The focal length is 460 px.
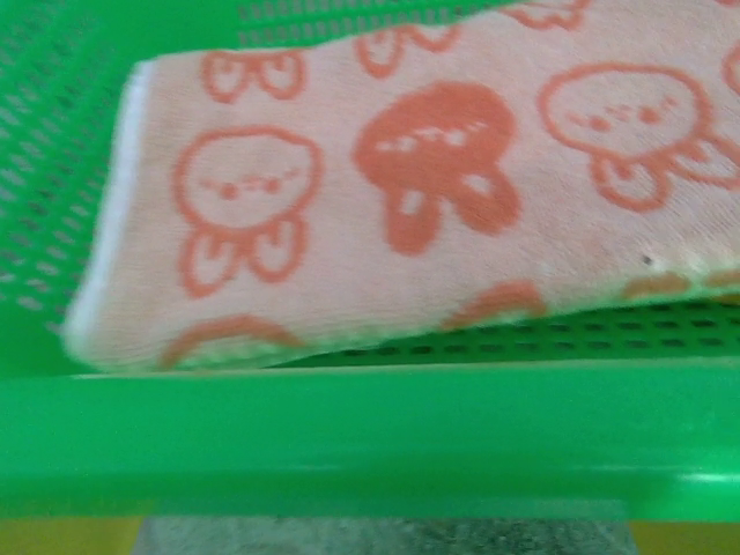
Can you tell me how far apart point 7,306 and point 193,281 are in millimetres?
58

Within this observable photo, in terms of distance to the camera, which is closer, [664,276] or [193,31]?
[664,276]

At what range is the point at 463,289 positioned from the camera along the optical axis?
0.11m

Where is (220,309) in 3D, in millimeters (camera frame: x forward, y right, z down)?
(109, -38, 8)

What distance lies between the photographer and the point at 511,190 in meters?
0.12

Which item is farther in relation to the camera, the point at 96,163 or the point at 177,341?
the point at 96,163

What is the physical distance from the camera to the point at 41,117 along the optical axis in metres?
0.15

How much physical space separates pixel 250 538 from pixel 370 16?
22.5 cm

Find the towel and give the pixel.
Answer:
(405, 197)

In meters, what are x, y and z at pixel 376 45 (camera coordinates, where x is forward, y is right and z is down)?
(0.151, 0.000, -0.078)

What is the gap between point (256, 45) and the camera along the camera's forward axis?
0.739ft

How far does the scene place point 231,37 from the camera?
8.74 inches

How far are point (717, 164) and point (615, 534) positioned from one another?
0.10 metres

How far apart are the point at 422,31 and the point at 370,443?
0.14 m

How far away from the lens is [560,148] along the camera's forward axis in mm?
123

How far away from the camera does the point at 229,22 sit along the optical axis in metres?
0.22

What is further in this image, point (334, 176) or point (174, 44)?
point (174, 44)

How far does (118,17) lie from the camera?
0.20m
